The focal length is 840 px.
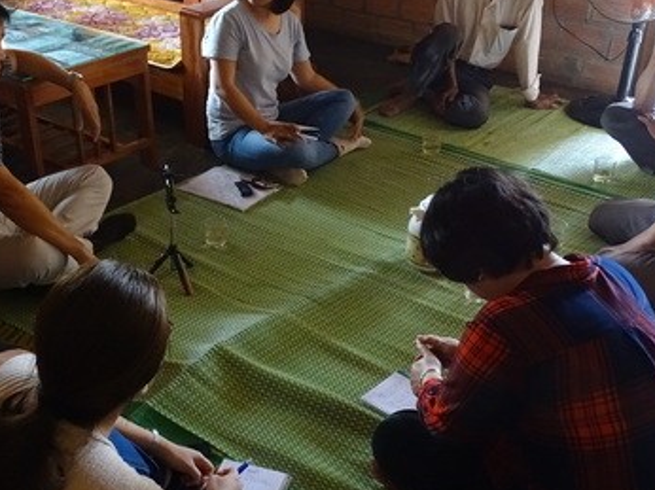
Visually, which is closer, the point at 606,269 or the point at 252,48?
the point at 606,269

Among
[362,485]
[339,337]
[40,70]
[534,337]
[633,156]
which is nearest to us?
[534,337]

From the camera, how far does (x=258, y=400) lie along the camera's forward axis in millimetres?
2342

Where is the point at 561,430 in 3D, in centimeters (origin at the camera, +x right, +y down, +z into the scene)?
(40, 32, 151)

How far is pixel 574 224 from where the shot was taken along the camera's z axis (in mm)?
3372

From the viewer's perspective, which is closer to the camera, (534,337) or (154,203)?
(534,337)

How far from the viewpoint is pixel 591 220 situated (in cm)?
328

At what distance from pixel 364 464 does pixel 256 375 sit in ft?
1.47

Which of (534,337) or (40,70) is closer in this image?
(534,337)

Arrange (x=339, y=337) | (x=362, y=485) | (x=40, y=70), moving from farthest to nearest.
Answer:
(x=40, y=70) → (x=339, y=337) → (x=362, y=485)

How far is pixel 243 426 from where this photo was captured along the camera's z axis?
224cm

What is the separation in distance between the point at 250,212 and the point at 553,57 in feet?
7.89

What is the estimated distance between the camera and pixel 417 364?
2034mm

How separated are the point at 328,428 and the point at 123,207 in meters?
1.51

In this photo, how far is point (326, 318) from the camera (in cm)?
272

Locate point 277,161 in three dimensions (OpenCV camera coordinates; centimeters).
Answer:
(-21, -35, 352)

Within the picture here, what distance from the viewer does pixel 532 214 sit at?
1.53 meters

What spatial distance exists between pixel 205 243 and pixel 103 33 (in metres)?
1.26

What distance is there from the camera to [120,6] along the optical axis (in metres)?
4.67

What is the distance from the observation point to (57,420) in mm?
1093

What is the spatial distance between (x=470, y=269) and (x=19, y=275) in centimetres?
164

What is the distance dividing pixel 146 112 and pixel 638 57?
8.48 ft

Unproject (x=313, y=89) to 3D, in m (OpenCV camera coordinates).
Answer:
(-0.07, -0.70, 3.83)
